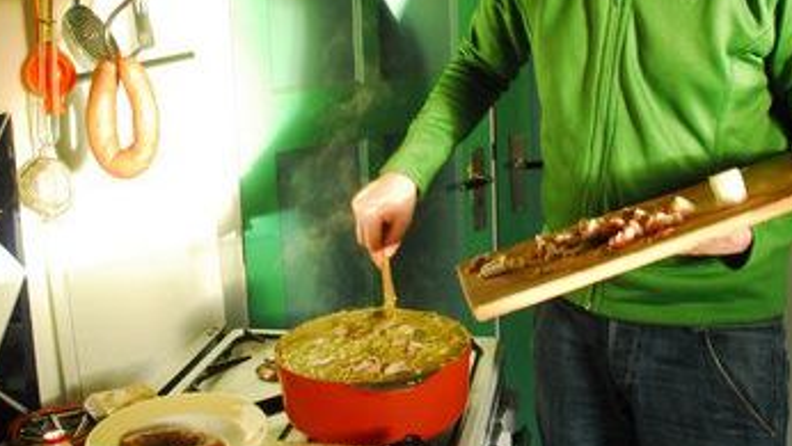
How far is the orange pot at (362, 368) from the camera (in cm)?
150.5
